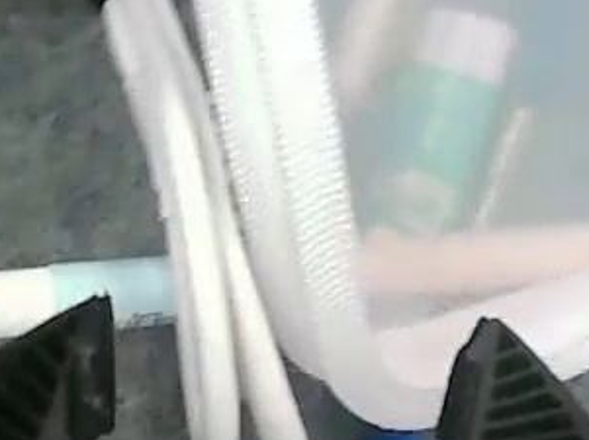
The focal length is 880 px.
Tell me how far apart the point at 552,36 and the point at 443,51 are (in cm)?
2.7

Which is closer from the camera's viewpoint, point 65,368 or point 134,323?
point 65,368

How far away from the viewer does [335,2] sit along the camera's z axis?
0.616ft

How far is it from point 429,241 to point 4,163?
0.309ft

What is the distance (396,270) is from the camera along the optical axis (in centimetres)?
20.0

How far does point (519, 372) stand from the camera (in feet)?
0.392

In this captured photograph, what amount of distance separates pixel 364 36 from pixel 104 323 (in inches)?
3.74

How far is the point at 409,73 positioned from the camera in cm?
19.6

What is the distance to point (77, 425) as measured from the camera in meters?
0.119

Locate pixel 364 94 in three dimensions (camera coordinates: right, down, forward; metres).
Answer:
(0.015, -0.027, 0.193)

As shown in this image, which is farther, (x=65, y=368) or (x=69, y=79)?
(x=69, y=79)

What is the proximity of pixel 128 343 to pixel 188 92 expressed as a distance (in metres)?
0.057

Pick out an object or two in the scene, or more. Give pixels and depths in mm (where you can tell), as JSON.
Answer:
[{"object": "white pen", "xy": [55, 298]}, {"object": "green-and-white glue stick", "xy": [425, 110], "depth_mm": 198}]

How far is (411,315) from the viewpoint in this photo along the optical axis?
19.6 cm

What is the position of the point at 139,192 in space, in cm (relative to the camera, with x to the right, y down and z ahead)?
(-3.2, -0.6, 18.3)

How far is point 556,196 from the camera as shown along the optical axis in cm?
21.3

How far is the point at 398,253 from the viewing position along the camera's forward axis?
7.87 inches
